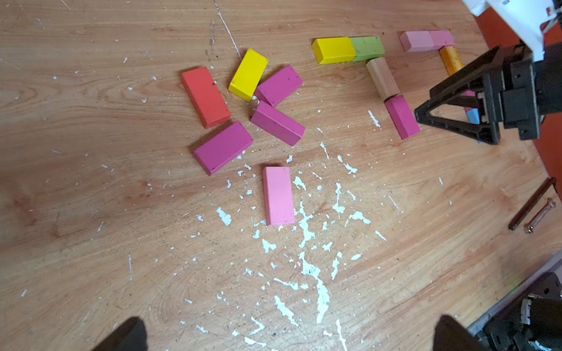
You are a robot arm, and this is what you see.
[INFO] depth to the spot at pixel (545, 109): 25.7 cm
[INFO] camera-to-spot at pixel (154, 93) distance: 30.9 cm
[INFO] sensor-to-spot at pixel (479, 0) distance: 24.1 cm
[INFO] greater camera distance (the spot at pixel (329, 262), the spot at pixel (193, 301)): the spot at pixel (329, 262)
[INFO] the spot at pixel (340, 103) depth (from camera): 39.8 cm
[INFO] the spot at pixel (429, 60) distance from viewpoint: 49.9 cm
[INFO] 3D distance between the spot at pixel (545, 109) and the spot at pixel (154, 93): 38.3 cm
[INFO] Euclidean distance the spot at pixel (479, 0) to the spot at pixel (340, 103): 18.7 cm
